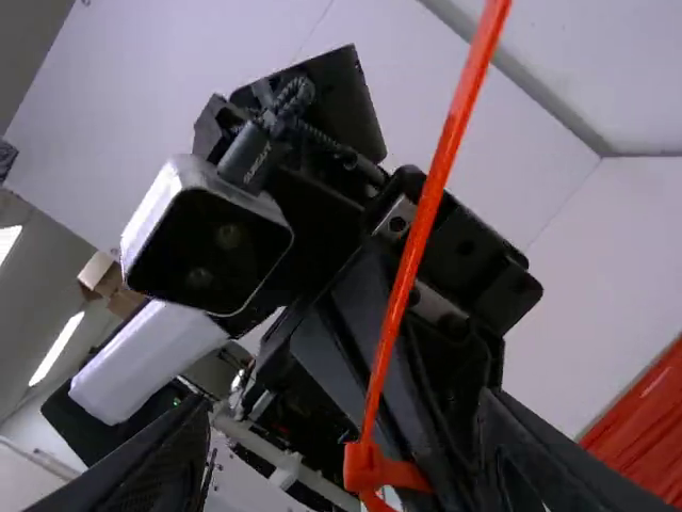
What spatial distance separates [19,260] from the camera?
2.950 metres

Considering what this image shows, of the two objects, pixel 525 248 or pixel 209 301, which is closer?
pixel 209 301

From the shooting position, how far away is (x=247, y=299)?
0.472 ft

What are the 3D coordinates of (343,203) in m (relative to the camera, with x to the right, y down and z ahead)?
(0.000, -0.021, 0.156)

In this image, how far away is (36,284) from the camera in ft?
10.666

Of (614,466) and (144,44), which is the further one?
(144,44)

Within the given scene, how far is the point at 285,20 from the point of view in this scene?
0.767m

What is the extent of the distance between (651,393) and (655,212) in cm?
30.8

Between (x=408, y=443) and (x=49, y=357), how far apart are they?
191.42 inches

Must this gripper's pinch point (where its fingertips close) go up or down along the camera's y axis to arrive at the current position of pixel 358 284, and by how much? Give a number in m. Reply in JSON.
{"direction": "up", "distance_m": 0.027}

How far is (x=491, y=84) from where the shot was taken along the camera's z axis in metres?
0.801

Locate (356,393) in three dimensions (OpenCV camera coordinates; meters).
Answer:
(0.004, 0.037, 0.118)

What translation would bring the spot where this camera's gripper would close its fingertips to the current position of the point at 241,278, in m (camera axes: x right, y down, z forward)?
(-0.034, -0.029, 0.043)

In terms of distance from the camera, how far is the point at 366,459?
91 millimetres

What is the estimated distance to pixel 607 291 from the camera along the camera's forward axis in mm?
602

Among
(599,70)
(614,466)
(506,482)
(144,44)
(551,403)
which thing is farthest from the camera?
(144,44)

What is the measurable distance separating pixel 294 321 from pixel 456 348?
0.189 feet

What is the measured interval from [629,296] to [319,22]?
68.4cm

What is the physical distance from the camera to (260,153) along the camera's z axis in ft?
0.413

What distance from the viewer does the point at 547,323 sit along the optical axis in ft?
2.211

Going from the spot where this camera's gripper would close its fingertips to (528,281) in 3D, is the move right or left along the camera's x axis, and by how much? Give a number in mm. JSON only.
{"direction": "right", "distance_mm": 66}

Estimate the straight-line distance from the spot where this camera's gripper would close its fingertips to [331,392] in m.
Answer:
0.030

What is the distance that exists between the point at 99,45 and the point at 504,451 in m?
0.964

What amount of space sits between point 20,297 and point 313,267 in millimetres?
3877

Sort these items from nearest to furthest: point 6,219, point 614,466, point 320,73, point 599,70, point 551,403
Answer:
point 320,73 < point 614,466 < point 551,403 < point 599,70 < point 6,219

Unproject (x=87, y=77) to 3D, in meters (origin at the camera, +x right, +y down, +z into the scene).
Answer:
(-0.489, -0.352, 0.794)

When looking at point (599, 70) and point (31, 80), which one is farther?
point (31, 80)
